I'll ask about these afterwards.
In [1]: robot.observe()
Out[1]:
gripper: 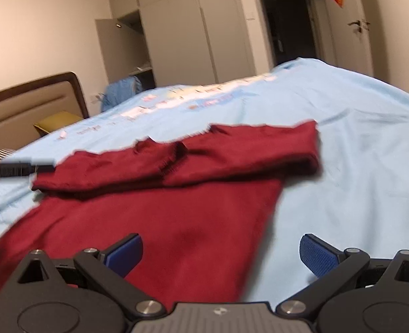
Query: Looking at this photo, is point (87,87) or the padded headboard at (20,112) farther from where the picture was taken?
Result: Looks like point (87,87).
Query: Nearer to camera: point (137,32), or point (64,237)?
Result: Point (64,237).
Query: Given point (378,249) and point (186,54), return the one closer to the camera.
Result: Closer: point (378,249)
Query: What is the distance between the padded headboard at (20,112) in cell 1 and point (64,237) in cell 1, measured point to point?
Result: roughly 200.4 cm
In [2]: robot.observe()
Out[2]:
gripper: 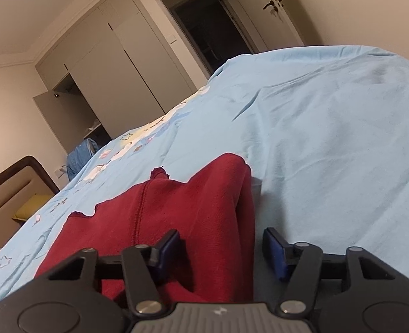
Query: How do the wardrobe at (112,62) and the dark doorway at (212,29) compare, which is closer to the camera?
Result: The nearer one is the wardrobe.
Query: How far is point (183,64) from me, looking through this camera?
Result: Depth: 283.0 cm.
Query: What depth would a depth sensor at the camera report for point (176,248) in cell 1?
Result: About 20.1 cm.
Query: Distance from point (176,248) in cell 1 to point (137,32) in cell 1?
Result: Estimated: 409.2 cm.
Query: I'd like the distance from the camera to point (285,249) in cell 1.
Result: 17.8 cm or so.
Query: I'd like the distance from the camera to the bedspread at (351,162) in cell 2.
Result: Around 15.3 cm.
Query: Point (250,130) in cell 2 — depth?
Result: Point (250,130) in cell 2 sits about 32.4 cm away.
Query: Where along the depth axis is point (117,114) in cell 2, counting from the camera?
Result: Estimated at 309.8 cm.
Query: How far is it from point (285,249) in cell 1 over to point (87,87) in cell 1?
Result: Around 308.7 cm.
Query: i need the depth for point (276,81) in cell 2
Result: Looks like 45.3 cm.
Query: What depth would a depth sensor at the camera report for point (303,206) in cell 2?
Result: Somewhere near 15.3 cm.
